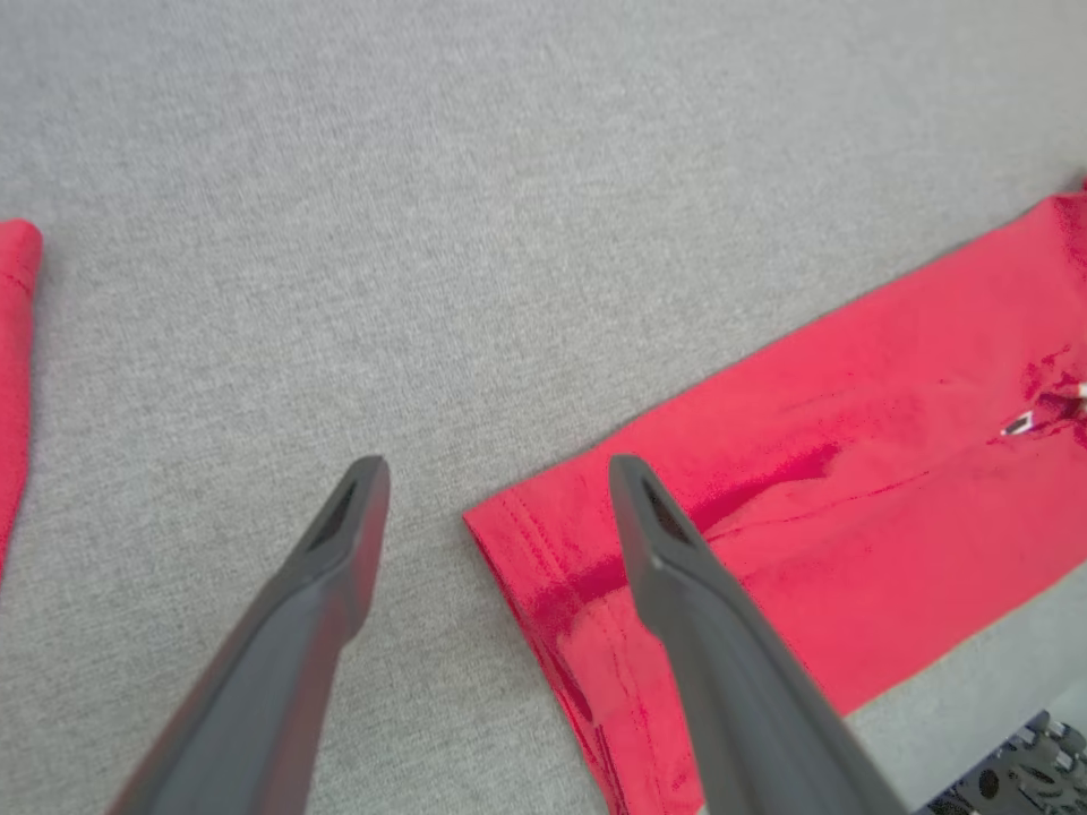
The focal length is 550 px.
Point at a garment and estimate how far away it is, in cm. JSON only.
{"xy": [941, 443], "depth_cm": 21.4}
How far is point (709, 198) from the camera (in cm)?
22.4
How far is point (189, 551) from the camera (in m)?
0.16
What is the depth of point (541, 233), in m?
0.20
